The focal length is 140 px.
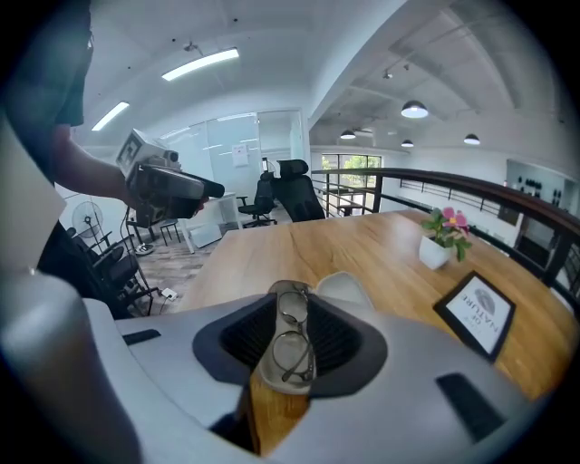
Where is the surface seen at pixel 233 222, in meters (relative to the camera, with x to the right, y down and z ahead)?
(-1.385, -0.161, 3.039)

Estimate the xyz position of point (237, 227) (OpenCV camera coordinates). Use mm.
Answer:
(-1130, -31, 2702)

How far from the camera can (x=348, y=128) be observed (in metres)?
4.43

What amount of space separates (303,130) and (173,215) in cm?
316.5

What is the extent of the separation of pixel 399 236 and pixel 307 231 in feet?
1.04

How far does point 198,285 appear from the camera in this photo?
271 mm

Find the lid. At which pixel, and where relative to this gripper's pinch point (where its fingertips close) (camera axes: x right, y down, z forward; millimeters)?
[339,287], offset (81, 41, 98)

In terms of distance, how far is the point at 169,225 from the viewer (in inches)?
81.72

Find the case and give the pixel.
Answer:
[282, 363]

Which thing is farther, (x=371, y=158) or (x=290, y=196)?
(x=371, y=158)

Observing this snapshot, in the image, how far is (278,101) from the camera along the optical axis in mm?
2211

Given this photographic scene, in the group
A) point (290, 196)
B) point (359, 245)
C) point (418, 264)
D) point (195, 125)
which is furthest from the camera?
point (195, 125)

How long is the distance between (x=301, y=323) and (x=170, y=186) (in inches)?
10.36

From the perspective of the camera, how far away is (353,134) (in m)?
3.87

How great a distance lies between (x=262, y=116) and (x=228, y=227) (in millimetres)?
2500

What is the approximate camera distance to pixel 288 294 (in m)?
0.22

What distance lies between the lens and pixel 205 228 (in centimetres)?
210.8

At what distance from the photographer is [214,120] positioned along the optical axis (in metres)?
2.20

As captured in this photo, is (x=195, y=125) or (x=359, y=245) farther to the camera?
(x=195, y=125)
